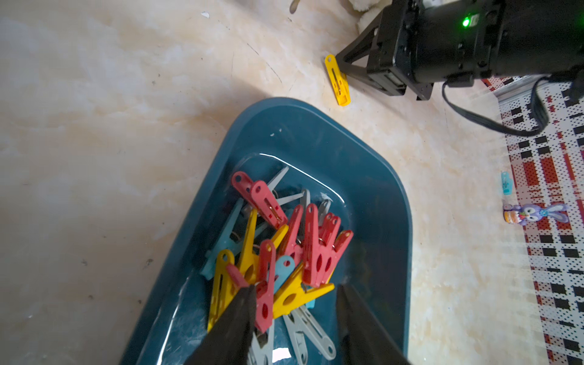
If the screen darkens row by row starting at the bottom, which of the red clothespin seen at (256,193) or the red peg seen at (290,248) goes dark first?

the red peg

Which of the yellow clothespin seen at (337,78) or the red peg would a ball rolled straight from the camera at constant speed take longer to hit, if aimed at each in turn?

the yellow clothespin

